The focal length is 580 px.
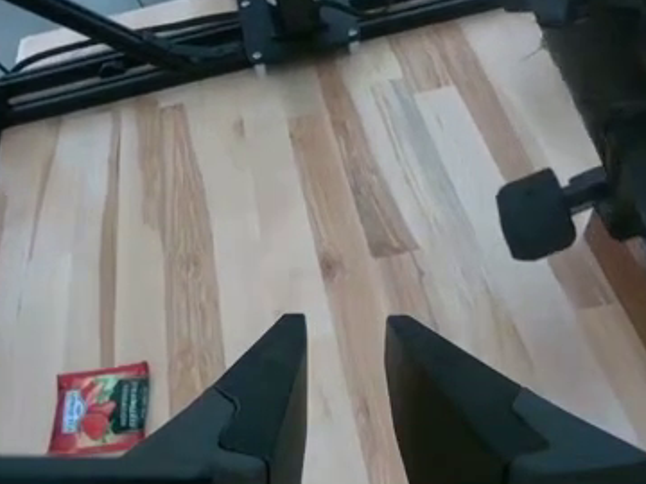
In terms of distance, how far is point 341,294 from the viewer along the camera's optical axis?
18.52 inches

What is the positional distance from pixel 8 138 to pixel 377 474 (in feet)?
1.756

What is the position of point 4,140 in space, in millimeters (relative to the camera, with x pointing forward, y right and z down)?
(634, -359, -114)

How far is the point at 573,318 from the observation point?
437 millimetres

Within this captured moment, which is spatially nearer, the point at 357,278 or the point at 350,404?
the point at 350,404

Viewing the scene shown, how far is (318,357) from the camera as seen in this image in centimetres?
44.2

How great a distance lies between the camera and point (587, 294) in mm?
448

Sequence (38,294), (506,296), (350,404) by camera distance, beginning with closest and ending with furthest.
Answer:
(350,404) → (506,296) → (38,294)

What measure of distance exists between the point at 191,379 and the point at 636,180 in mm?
324

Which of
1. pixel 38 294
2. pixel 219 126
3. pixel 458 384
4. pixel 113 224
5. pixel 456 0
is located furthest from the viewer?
pixel 456 0

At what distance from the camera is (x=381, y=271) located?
479 mm

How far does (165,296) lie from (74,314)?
81 mm

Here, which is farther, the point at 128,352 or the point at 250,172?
the point at 250,172

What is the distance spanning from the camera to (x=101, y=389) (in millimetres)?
439

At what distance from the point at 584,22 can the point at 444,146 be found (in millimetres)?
277

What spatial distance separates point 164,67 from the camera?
2.082 feet

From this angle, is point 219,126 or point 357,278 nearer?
point 357,278

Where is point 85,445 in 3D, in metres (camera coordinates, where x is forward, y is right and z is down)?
(0.418, -0.174, 0.149)

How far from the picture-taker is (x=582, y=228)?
1.581ft

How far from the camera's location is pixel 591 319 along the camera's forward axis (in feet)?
1.426

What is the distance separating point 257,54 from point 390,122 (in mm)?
170

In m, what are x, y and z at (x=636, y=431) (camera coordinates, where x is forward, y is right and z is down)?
(0.387, 0.202, 0.122)

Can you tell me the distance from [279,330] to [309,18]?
58.9 cm
